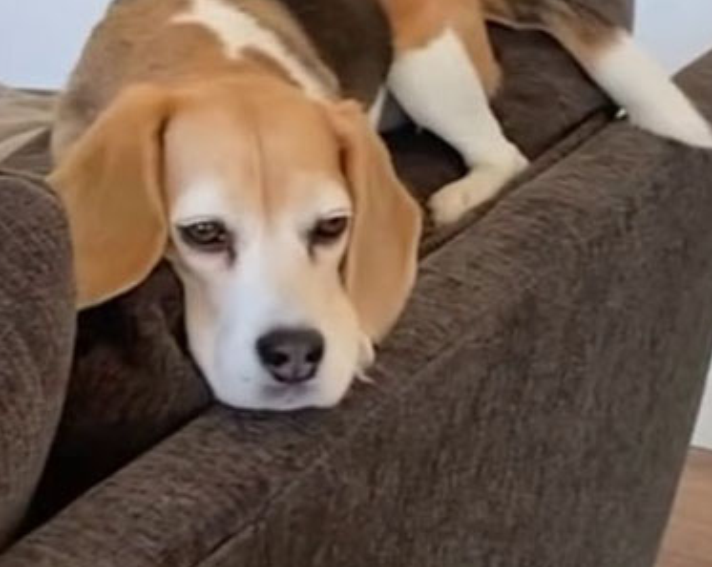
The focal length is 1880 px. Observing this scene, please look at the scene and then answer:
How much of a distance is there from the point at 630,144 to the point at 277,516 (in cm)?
64

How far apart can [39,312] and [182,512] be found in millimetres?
118

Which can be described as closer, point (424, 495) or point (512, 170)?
point (424, 495)

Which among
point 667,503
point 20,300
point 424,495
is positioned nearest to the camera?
point 20,300

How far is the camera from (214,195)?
3.90 feet

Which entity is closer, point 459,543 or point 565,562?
point 459,543

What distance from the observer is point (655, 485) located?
1.67 m

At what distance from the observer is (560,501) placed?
137 centimetres

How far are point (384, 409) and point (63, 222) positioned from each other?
0.23 meters

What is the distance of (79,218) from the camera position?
3.82 feet

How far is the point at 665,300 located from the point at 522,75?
325mm

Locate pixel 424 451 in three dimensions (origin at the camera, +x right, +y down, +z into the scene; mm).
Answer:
(39, 96, 1088)

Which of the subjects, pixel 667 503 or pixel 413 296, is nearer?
pixel 413 296

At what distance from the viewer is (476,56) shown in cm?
175

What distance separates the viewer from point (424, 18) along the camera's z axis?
70.7 inches

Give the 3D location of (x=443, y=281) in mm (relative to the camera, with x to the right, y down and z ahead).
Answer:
(56, -1, 1196)

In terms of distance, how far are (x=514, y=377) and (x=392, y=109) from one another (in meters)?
0.70

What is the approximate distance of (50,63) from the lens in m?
3.21

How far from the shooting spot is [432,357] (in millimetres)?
1104

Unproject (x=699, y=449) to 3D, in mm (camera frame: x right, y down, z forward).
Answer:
(522, 252, 2899)

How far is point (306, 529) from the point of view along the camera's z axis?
97cm

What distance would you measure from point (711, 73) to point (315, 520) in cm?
87

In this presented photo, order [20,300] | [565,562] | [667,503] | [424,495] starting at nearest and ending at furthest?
[20,300], [424,495], [565,562], [667,503]
